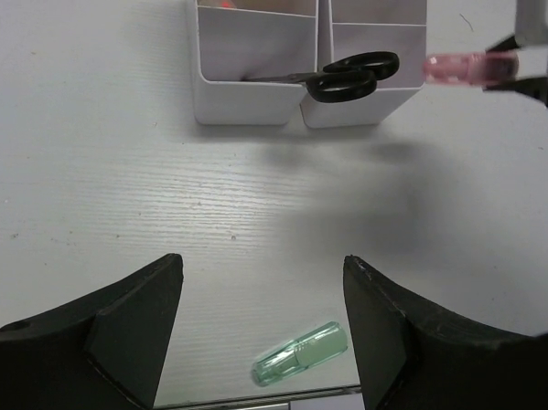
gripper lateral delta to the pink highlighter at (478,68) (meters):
right by 0.168
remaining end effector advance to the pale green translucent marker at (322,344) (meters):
0.033
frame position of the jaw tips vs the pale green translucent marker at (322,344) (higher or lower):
higher
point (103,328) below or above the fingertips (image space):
below
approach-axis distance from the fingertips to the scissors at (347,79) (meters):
0.145
